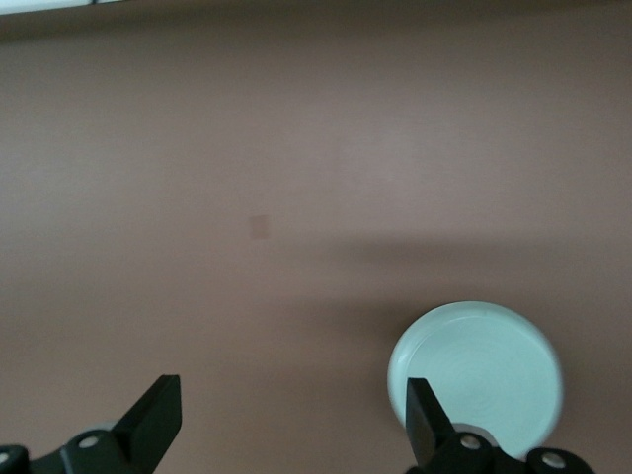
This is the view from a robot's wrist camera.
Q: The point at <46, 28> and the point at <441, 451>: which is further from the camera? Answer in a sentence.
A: It would be the point at <46, 28>.
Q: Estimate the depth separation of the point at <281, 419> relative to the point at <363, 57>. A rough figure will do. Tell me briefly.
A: Looks like 8 centimeters.
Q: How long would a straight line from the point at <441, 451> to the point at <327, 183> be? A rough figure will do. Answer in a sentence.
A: My estimate is 36 centimeters.
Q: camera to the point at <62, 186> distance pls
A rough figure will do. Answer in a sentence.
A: Its depth is about 53 centimeters.
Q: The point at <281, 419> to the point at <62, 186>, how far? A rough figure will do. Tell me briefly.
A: ~44 centimeters
